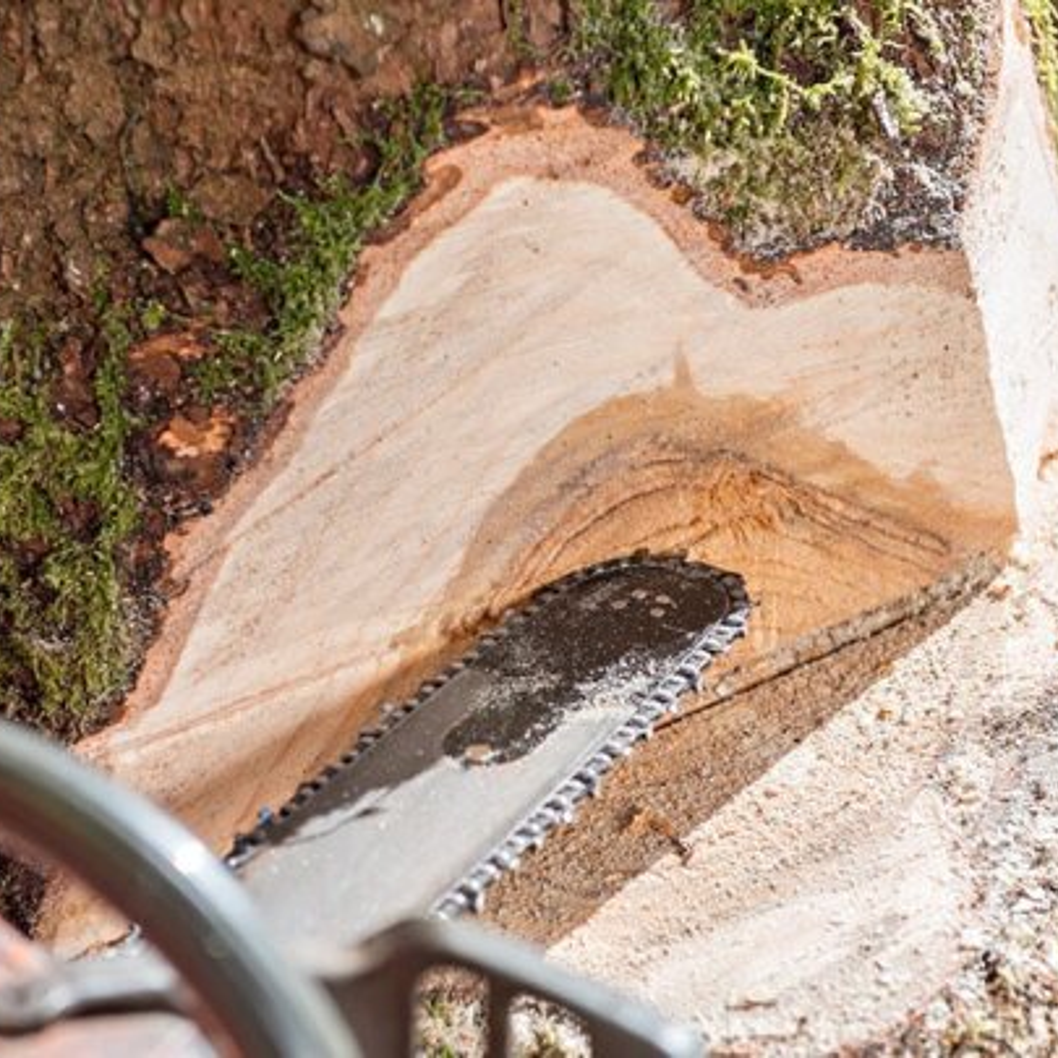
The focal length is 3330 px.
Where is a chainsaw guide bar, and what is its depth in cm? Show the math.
Pixel: (489, 751)
Opposite edges: (270, 918), (730, 573)
Span in the image = √((730 - 270)² + (918 - 573)²) = 575 px
Physical span ≈ 21.0 cm
Depth = focal length × physical span / span in the image = 3330 × 21.0 / 575 = 121.6 cm
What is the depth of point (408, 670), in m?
1.315
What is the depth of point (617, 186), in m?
1.243
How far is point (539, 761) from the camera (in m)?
1.212
